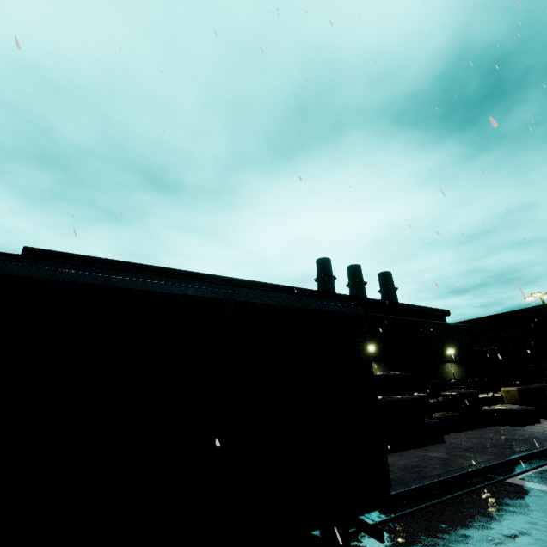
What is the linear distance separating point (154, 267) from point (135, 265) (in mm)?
1207

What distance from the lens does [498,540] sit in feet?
16.4

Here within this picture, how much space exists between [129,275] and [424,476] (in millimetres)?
9216

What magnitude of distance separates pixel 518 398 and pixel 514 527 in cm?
1659

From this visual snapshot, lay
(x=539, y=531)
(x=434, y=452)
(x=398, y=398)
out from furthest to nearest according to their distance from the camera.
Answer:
(x=398, y=398) > (x=434, y=452) > (x=539, y=531)

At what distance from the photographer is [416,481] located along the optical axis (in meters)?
7.24

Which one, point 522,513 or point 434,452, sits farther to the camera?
point 434,452

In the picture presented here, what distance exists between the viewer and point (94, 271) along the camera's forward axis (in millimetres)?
3095

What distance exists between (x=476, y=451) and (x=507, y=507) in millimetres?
4608

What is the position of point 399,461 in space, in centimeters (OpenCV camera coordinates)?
(415, 628, 918)

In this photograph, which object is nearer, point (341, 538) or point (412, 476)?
point (341, 538)

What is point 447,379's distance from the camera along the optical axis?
19132mm

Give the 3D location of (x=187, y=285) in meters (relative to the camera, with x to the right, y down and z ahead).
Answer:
(-1.11, 0.16, 3.50)

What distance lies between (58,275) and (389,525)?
745 centimetres

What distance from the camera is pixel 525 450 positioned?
995 centimetres

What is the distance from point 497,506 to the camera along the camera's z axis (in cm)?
635

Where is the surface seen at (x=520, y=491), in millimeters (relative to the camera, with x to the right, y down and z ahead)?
(6347, 5647, 7125)

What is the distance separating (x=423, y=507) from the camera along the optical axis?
248 inches

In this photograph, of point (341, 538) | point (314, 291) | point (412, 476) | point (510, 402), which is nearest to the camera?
point (341, 538)

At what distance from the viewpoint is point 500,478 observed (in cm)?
787

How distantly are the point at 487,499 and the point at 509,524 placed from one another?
1.34 metres

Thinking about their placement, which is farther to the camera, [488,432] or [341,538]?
[488,432]

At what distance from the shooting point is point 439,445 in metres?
11.1
